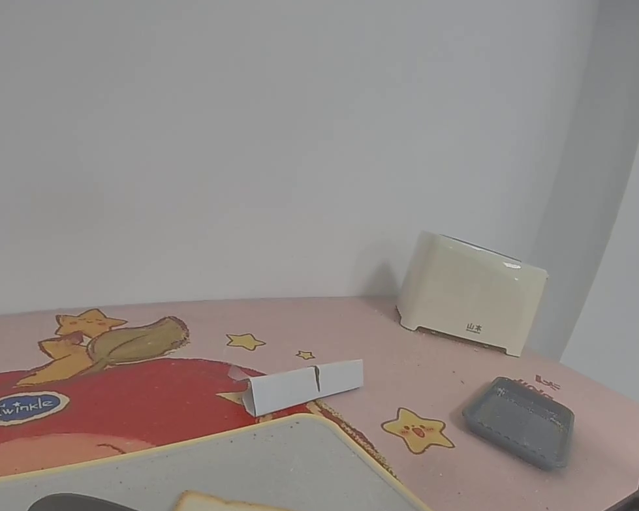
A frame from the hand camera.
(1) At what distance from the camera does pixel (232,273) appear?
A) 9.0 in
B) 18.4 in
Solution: B
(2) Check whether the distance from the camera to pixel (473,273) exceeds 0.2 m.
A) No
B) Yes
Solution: B
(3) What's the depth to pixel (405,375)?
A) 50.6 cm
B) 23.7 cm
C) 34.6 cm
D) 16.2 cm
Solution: C
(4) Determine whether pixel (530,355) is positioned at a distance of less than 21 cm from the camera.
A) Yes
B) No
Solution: B
